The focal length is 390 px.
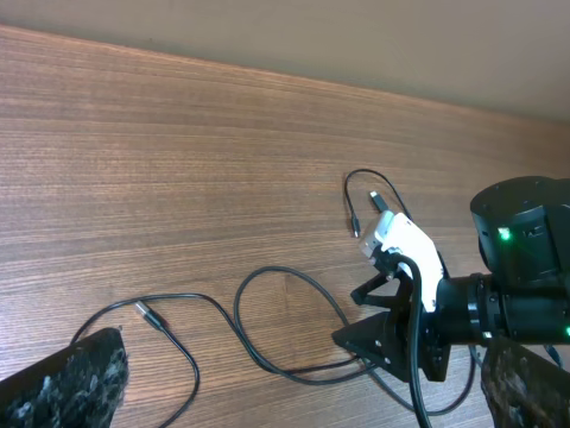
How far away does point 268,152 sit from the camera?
0.468 metres

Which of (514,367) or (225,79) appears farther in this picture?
(225,79)

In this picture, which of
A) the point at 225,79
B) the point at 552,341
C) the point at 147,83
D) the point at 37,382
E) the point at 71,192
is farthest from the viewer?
the point at 225,79

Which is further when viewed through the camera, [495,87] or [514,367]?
[495,87]

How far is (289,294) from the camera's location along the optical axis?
40.3cm

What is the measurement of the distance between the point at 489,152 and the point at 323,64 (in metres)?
0.328

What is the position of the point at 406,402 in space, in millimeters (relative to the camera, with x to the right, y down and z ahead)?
(130, 201, 400)

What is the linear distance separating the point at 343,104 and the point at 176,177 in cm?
27.0

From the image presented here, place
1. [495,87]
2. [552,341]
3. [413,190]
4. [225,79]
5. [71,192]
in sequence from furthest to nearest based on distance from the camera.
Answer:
1. [495,87]
2. [413,190]
3. [225,79]
4. [71,192]
5. [552,341]

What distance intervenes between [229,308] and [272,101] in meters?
0.272

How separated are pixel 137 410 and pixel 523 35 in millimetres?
668

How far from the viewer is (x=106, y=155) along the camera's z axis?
39.5cm

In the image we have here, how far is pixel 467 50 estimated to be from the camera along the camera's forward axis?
1.820 ft

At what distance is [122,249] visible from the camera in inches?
14.31

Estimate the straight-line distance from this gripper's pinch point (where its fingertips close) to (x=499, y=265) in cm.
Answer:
23.1

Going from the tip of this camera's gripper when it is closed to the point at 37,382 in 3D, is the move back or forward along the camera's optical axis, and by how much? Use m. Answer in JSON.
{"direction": "back", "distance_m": 0.027}

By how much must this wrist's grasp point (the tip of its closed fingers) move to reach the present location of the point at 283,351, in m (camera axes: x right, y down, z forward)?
(-0.006, 0.100, 0.281)

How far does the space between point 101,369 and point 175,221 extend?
1.030 feet

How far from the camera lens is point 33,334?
12.35 inches

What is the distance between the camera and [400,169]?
0.540m

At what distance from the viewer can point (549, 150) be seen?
71.4cm

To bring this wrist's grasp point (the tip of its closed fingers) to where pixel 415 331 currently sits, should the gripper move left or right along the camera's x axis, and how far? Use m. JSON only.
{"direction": "right", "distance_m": 0.094}

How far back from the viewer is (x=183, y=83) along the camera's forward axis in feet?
1.522

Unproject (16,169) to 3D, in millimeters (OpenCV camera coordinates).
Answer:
(-241, -40, 359)

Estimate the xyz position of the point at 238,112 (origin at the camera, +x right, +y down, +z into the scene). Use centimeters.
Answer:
(-5.7, -12.4, 47.6)

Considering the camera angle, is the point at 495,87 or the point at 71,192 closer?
the point at 71,192

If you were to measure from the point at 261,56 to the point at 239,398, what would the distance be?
1.348 feet
